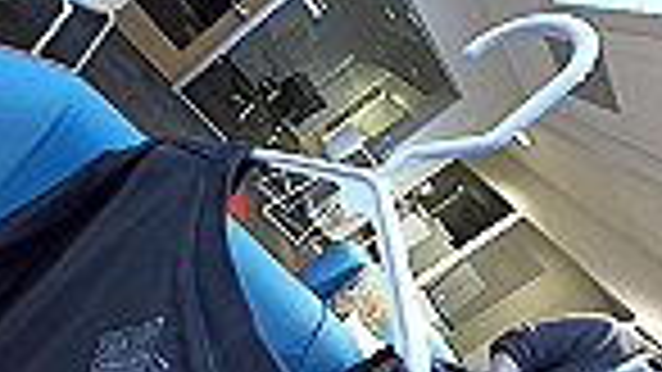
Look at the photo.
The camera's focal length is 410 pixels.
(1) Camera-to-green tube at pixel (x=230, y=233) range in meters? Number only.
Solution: No green tube in view.
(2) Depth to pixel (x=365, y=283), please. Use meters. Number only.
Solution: 1.729
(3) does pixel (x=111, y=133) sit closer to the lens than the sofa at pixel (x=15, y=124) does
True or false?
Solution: False.
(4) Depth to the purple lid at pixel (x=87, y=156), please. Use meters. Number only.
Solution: No purple lid in view.
